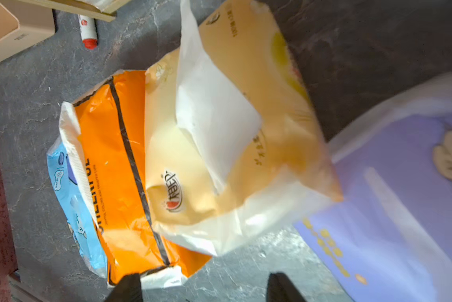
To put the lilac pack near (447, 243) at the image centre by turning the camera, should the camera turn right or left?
right

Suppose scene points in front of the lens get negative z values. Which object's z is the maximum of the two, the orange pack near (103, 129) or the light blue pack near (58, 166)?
the orange pack

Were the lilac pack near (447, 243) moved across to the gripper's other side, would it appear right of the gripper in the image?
no

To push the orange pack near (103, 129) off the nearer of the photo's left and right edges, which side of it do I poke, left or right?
right

